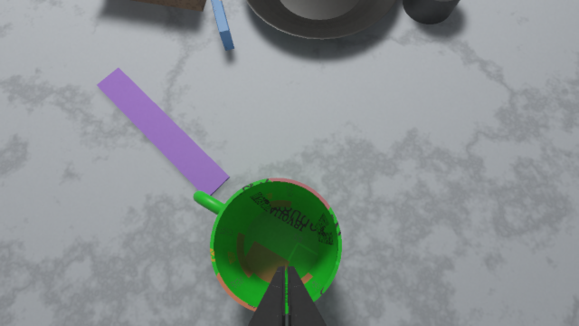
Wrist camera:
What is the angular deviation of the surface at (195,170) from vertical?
Around 90°
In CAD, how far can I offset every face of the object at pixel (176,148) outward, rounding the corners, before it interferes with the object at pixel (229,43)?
Around 9.8 centimetres
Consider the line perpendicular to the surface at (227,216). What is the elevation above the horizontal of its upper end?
Around 2°
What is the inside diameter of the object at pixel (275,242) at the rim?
Around 8.6 centimetres
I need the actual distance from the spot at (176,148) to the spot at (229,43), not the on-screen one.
Around 13.2 centimetres
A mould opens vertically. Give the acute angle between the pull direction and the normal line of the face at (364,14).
Around 27°
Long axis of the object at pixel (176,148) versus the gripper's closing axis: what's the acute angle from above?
Around 45°
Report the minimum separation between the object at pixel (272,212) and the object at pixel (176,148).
Around 2.5 centimetres
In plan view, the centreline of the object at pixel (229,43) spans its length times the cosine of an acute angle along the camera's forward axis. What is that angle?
Around 11°
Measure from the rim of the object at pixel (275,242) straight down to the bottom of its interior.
Around 7.9 centimetres
